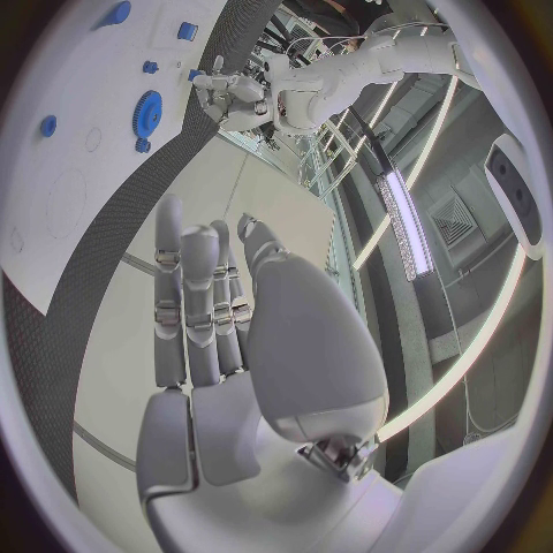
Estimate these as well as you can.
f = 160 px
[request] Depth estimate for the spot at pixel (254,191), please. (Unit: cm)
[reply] ~119 cm
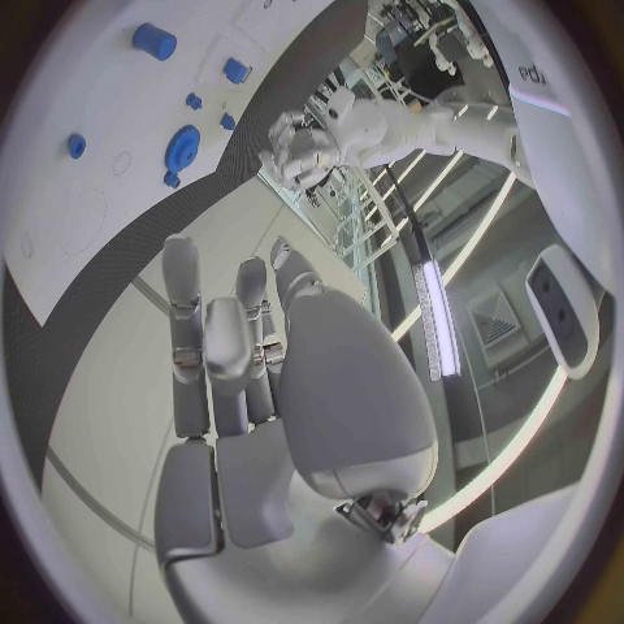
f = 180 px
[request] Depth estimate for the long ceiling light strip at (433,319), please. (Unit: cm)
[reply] ~53 cm
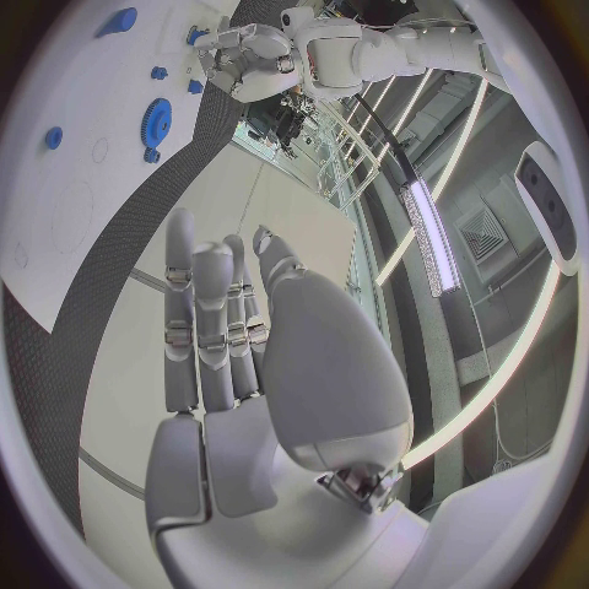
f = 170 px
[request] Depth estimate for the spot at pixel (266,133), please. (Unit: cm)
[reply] ~146 cm
